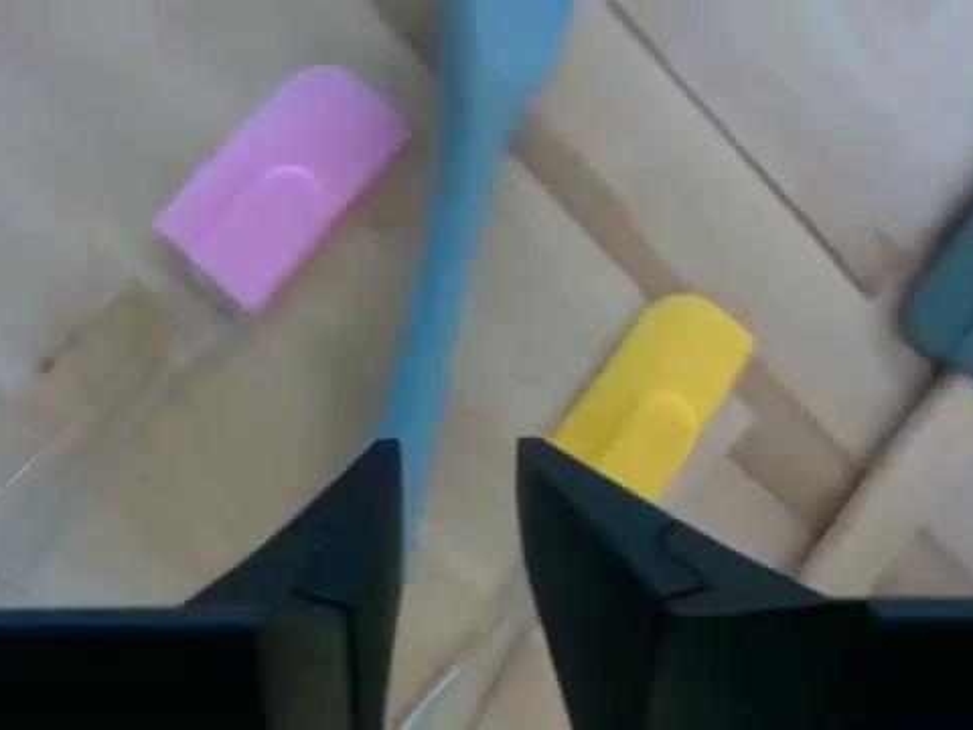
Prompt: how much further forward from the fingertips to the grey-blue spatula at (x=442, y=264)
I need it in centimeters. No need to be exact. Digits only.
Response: 7

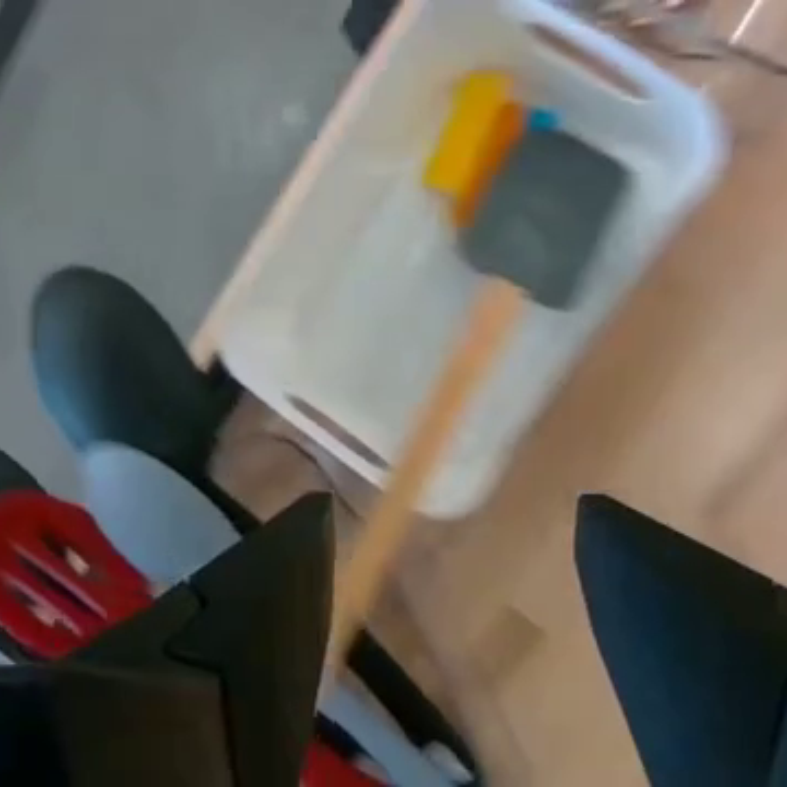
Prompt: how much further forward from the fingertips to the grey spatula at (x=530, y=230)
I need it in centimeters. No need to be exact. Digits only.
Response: 24

